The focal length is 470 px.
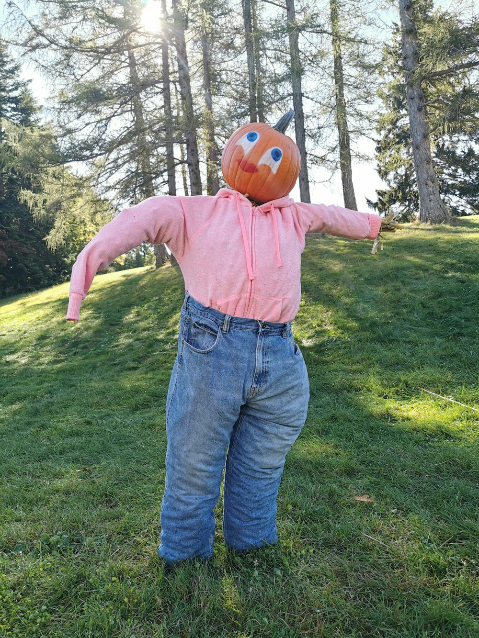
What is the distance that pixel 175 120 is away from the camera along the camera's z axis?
33.4 feet

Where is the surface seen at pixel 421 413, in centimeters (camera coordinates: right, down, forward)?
(162, 84, 418)

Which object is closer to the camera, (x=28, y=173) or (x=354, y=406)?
(x=354, y=406)

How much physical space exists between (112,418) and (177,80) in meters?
9.40

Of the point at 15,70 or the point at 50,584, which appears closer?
the point at 50,584

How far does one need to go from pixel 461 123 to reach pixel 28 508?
1193 centimetres

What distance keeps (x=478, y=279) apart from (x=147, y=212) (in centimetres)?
625

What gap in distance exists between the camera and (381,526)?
2621 mm

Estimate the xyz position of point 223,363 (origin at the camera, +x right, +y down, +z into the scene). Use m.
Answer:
(-0.07, 0.19, 2.04)

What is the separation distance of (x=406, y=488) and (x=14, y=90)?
101 feet

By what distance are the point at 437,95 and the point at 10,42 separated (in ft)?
35.0

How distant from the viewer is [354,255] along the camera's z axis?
9.80 m

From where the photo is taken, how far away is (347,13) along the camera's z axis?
1180 cm

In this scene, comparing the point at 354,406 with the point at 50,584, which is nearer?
the point at 50,584

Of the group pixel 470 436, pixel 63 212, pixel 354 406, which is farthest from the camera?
pixel 63 212

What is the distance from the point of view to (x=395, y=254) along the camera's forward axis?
898cm

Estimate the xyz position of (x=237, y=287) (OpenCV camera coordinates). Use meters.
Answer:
(-0.01, -0.14, 2.08)

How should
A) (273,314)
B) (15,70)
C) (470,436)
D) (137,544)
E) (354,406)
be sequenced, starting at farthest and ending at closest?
1. (15,70)
2. (354,406)
3. (470,436)
4. (137,544)
5. (273,314)

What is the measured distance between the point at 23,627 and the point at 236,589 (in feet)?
3.02

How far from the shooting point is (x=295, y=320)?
7.43 m

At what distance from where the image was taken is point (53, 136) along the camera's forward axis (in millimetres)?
11188

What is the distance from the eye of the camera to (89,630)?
1.95 meters

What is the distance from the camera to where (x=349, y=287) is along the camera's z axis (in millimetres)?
8102
